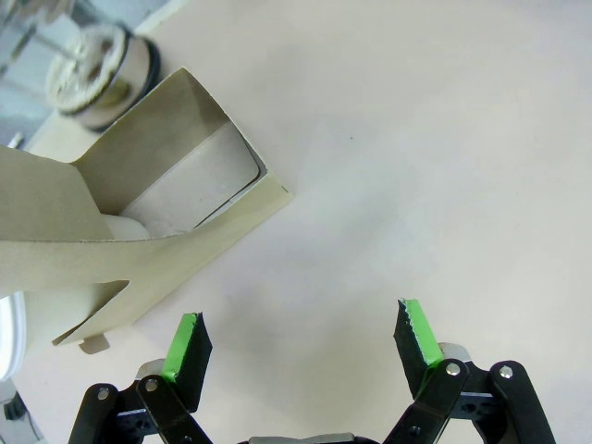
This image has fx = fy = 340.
Prompt: Judging from the image, how far is the surface at (53, 179) from the surface at (104, 361)? Measure in centimeters. Number only.
Response: 19.4

Prompt: I wonder if the surface at (450, 101) is further away from the camera than the surface at (53, 179).
Response: yes

Prompt: What is the distance between the camera and the surface at (556, 395)? Measure in centimeters. Number only.
Response: 19.8

